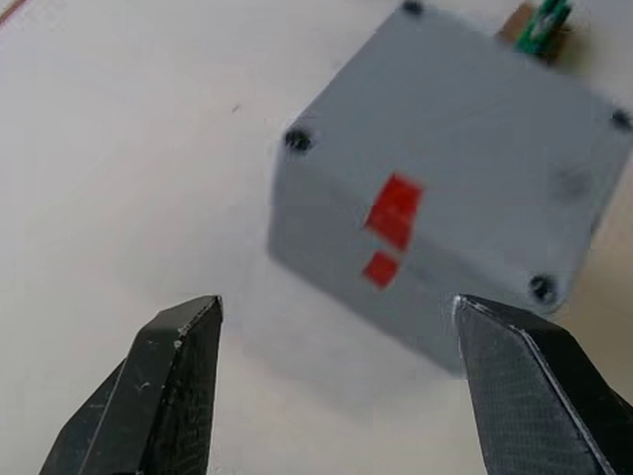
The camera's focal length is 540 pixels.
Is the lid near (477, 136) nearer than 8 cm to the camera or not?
No
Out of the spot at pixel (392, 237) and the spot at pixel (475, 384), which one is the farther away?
The spot at pixel (392, 237)
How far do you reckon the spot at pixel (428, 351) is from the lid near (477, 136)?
~6 cm
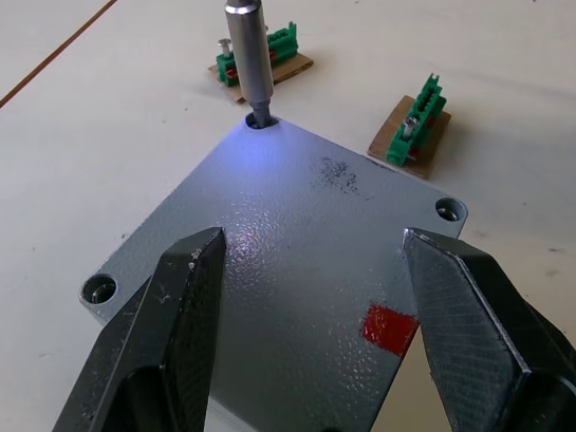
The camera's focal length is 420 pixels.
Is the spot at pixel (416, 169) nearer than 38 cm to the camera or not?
Yes
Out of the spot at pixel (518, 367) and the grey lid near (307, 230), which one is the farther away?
The grey lid near (307, 230)
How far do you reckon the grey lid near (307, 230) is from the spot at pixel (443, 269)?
~4 cm
